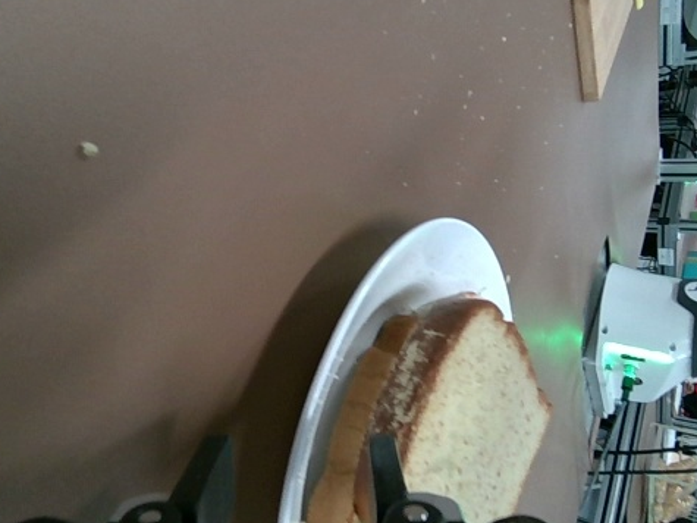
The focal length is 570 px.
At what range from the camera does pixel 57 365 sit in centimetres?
14.2

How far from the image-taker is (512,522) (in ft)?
0.36

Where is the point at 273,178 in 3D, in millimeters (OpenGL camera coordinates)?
(-27, 30, -205)

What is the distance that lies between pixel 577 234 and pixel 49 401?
23.53 inches

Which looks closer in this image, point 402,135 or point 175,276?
point 175,276

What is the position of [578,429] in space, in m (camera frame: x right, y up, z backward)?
(0.292, -0.213, -0.729)

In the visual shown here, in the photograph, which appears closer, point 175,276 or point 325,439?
point 175,276

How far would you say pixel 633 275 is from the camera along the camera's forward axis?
75.3cm

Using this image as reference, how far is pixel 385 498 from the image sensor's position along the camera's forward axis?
0.416 feet

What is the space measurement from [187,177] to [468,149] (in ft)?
0.74

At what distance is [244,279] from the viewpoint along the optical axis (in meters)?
0.20

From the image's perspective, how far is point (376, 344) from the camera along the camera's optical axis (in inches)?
10.25

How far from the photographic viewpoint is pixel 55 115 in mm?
136

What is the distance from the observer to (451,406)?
21.8 cm

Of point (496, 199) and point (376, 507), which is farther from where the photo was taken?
point (496, 199)

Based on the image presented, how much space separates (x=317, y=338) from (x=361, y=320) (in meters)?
0.02

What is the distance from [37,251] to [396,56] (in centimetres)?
19.5

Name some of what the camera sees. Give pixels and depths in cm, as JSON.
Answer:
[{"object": "white plate", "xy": [426, 260], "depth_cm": 26.1}]
